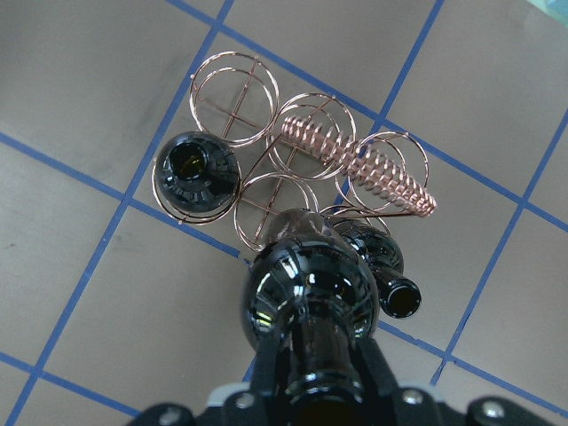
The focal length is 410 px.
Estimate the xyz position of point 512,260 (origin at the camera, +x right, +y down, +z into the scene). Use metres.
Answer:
(0.311, 0.070, 0.571)

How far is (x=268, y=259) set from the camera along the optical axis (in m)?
0.201

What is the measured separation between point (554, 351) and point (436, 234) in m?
0.254

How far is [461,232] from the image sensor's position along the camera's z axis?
558 mm

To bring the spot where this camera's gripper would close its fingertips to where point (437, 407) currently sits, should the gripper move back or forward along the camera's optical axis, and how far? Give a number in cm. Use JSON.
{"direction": "back", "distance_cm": 5.3}

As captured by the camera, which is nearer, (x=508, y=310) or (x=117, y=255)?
(x=117, y=255)

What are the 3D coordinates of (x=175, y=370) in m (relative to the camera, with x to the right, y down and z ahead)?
(-0.145, 0.204, 0.521)

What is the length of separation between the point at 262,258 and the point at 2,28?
18.69 inches

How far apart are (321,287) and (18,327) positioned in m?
0.475

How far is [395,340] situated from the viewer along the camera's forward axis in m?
0.556

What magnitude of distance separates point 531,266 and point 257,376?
569mm

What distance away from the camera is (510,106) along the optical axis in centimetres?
55.5

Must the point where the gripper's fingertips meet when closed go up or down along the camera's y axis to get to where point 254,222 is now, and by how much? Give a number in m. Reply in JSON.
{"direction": "up", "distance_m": 0.045}

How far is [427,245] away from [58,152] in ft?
1.574

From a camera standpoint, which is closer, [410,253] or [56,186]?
[56,186]

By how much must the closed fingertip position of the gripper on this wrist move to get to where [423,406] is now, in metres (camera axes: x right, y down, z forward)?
(0.025, -0.008, -0.052)

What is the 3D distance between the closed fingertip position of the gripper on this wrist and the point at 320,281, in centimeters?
3.8

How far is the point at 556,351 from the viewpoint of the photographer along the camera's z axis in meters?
0.589

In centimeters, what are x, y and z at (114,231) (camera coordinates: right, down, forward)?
(-21.4, 2.5, 50.1)

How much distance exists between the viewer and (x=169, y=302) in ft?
1.688

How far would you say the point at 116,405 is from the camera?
515 millimetres

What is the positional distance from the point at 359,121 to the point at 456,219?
7.41 inches

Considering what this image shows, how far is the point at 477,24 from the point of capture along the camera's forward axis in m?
0.541

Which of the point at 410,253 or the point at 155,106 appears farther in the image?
the point at 410,253

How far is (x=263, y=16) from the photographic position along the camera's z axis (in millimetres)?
505
